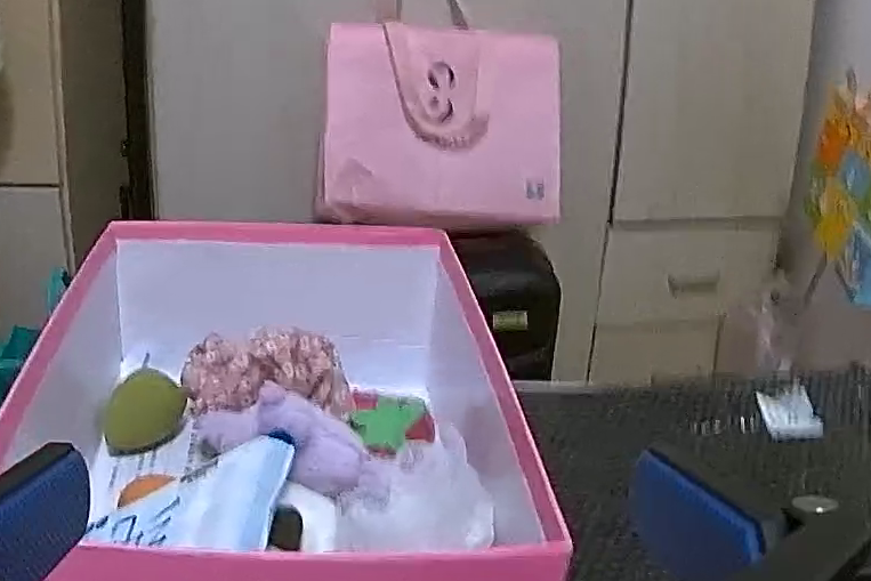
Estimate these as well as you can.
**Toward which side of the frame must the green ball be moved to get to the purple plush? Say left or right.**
right

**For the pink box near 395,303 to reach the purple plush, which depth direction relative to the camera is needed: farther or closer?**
closer

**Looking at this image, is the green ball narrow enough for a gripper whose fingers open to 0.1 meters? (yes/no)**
yes

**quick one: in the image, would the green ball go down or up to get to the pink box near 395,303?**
up

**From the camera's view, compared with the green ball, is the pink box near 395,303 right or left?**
right

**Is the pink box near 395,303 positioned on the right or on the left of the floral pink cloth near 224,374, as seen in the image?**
right

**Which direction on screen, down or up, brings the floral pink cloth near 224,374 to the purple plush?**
down

